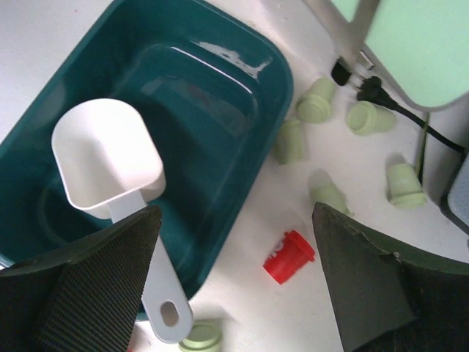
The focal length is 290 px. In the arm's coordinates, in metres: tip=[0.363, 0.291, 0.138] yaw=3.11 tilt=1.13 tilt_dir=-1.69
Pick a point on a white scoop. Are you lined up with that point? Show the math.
White scoop: at (108, 160)
Spot straight below the gripper: (207, 227)
Error right in the picture ≈ -0.077 m
Error up in the picture ≈ 0.044 m
Picture right, in the arm's axes = (cos(yaw), sin(yaw)) = (cos(3.11), sin(3.11)) = (-1.000, 0.032)
Picture up, in the arm's axes = (-sin(yaw), cos(yaw)) = (-0.032, -1.000)
Move = error right · picture right + error up · picture up = -0.077 · (-1.000, 0.032) + 0.044 · (-0.032, -1.000) = (0.076, -0.046) m
Goal = tip + move = (0.363, 0.291) + (0.076, -0.046) = (0.439, 0.245) m
Distance to move = √(0.076² + (-0.046)²) = 0.089 m
Lined up (within 0.02 m)? 0.089 ≥ 0.02, so no
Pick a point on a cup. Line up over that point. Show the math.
Cup: at (313, 106)
Spot straight below the gripper: (207, 227)
Error right in the picture ≈ 0.101 m
Error up in the picture ≈ 0.119 m
Picture right, in the arm's axes = (cos(yaw), sin(yaw)) = (cos(3.11), sin(3.11)) = (-1.000, 0.032)
Picture up, in the arm's axes = (-sin(yaw), cos(yaw)) = (-0.032, -1.000)
Move = error right · picture right + error up · picture up = 0.101 · (-1.000, 0.032) + 0.119 · (-0.032, -1.000) = (-0.105, -0.116) m
Goal = tip + move = (0.363, 0.291) + (-0.105, -0.116) = (0.258, 0.175) m
Distance to move = √((-0.105)² + (-0.116)²) = 0.156 m
Lined up already (within 0.02 m)? 0.156 ≥ 0.02, so no
